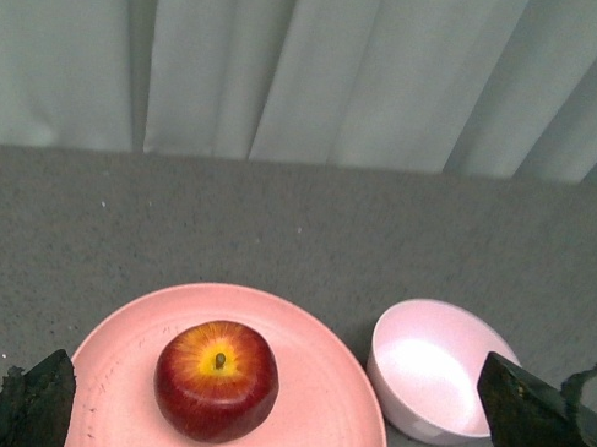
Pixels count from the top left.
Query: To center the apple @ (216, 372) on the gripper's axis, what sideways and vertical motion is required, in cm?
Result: 1.7 cm to the left and 13.0 cm down
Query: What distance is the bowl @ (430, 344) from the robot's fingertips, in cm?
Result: 36.2 cm
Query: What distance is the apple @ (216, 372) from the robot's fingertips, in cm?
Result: 19.8 cm
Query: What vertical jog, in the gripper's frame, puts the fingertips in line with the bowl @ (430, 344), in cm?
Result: 19.3 cm down
